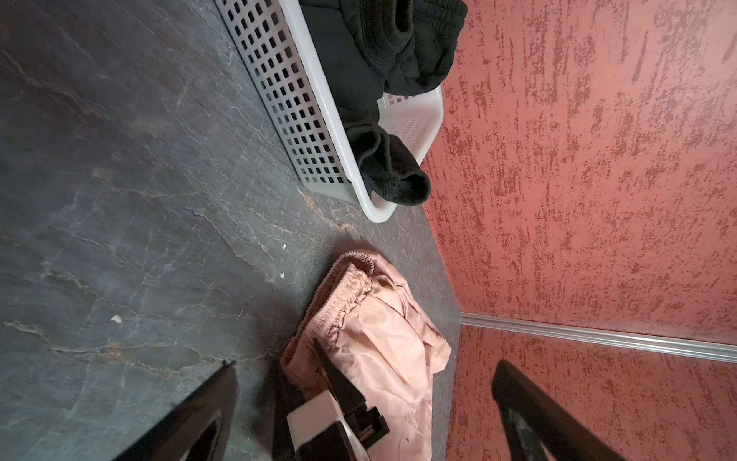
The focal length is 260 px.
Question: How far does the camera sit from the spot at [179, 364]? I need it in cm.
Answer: 19.8 centimetres

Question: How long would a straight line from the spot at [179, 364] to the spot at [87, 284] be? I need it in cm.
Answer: 8.1 centimetres

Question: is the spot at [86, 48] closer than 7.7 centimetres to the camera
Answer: no

